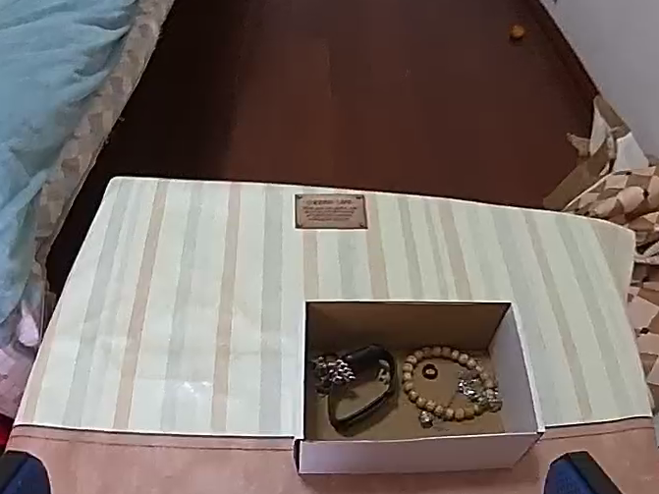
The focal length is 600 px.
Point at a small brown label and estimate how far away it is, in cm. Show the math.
Pixel: (313, 209)
Opposite edges: (295, 211), (365, 211)
Apparent span = 365 - 295 = 70 px
Real span ≈ 7.5 cm
Distance from the camera = focal length × real span / apparent span = 600 × 7.5 / 70 = 64.3 cm
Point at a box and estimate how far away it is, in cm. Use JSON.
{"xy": [389, 444], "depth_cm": 40.2}
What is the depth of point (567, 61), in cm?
161.7
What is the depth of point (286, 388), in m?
0.504
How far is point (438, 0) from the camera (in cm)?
191.4
